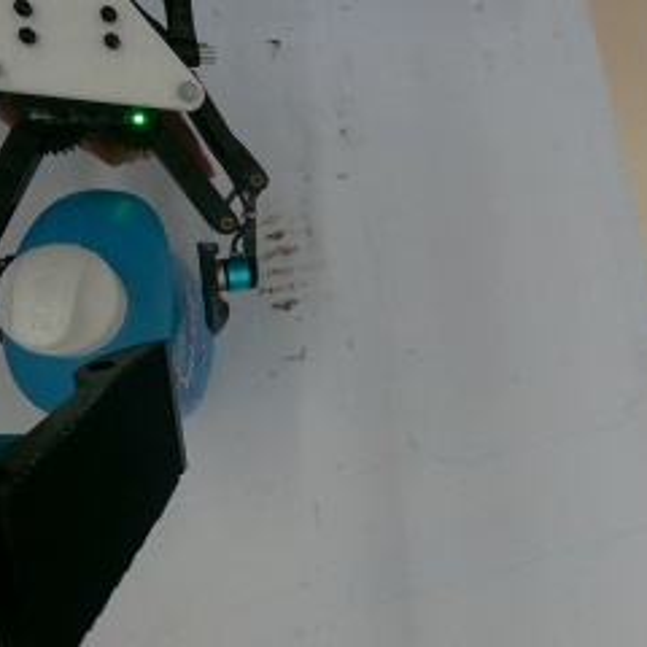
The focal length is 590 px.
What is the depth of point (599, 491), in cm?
39.5
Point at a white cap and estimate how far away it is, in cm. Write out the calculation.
Position in the image: (60, 292)
Endpoints: (60, 243), (60, 354)
Span in pixels = 354 - 243 = 111 px
Actual span: about 3.2 cm
Depth = focal length * actual span / span in pixels = 590 * 3.2 / 111 = 17.0 cm
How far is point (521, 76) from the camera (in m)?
0.433
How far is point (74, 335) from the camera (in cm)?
16.3
